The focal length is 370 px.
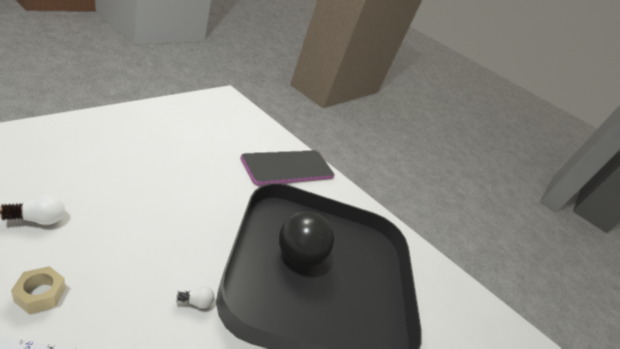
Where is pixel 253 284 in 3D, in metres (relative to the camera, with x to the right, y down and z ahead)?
(-0.060, 0.117, 0.399)

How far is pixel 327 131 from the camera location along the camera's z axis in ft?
6.569

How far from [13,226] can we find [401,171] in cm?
174.3

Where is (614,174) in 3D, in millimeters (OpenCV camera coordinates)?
(1649, -3, 2028)

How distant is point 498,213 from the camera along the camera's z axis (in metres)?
1.917

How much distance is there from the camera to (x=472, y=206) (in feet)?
6.209

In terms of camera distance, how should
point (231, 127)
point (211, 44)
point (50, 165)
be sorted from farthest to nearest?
point (211, 44) → point (231, 127) → point (50, 165)

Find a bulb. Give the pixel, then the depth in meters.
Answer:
[197, 297], 0.353 meters

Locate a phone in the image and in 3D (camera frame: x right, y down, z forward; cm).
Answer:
(286, 167), at (-3.6, -1.1, 56.9)

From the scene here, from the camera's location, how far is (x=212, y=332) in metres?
0.350

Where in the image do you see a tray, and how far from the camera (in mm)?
(325, 294), 420 mm

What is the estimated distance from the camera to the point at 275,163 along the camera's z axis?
56.7cm

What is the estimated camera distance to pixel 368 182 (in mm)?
1753

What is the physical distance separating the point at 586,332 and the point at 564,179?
891 millimetres

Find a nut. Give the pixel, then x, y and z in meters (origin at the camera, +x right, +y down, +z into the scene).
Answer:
(34, 281), at (-0.239, 0.093, 0.325)

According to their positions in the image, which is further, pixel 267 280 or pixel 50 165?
pixel 50 165

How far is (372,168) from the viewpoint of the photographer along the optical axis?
1862 millimetres

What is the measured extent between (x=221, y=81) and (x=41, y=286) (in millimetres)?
1829

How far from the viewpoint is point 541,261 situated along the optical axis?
1715mm

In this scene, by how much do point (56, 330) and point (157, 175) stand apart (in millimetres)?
213

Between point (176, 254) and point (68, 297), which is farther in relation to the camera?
point (176, 254)
